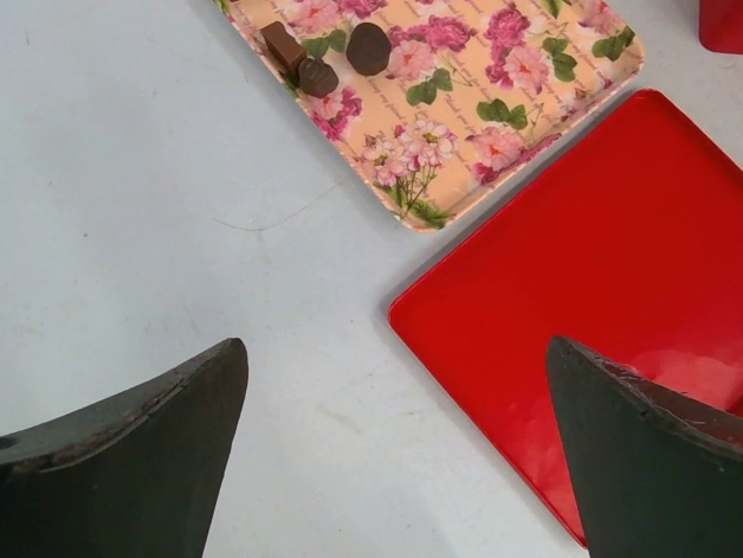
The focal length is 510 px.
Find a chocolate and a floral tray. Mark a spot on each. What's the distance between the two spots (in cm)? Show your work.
Chocolate: pixel (369, 46), depth ≈ 34.8 cm
Floral tray: pixel (505, 68), depth ≈ 36.6 cm
Offset across the image ≈ 9.7 cm
Depth offset = 36.6 − 34.8 = 1.8 cm
Distance = √(offset across the image² + depth offset²) = √(9.7² + 1.8²) = 9.9 cm
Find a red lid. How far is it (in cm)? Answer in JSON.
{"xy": [641, 257], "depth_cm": 34.2}
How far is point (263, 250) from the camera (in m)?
0.353
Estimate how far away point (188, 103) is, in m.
0.373
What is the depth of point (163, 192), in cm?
36.3
